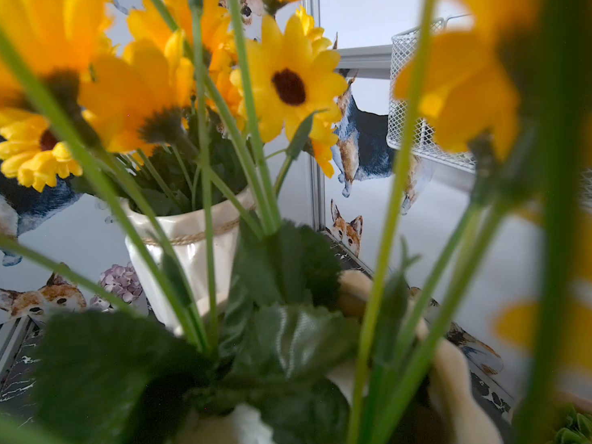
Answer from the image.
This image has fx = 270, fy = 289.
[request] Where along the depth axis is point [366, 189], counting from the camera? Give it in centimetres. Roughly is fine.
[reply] 60
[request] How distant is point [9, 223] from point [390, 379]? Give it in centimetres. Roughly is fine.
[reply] 75
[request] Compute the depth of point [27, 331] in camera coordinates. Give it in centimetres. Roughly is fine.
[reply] 60
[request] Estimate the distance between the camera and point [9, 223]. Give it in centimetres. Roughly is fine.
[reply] 55
